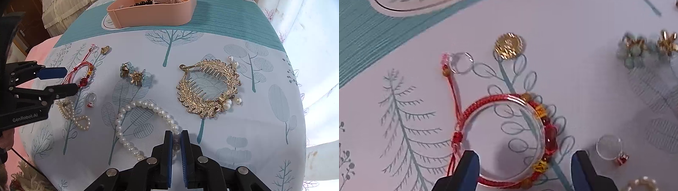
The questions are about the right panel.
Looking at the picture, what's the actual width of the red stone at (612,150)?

1.6 centimeters

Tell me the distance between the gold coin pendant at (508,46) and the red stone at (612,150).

9.9 centimeters

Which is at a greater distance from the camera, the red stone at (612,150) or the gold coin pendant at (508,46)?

the gold coin pendant

